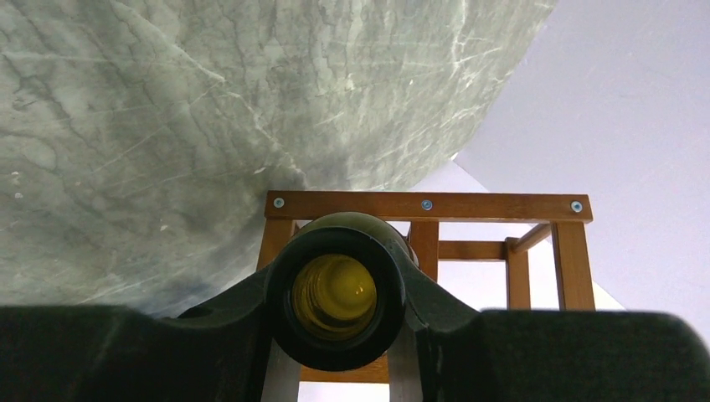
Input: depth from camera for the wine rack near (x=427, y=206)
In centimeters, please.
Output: 26.6 centimeters
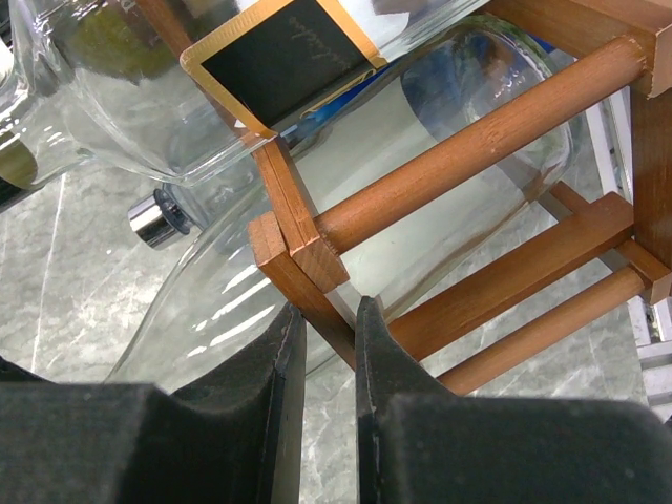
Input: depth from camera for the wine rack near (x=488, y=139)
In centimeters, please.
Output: 11.9 centimeters
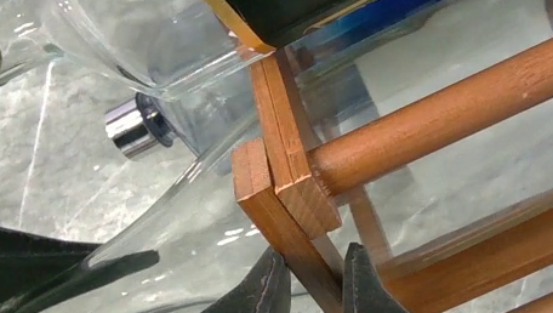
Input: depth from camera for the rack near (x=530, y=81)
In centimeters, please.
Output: 11.7 centimeters
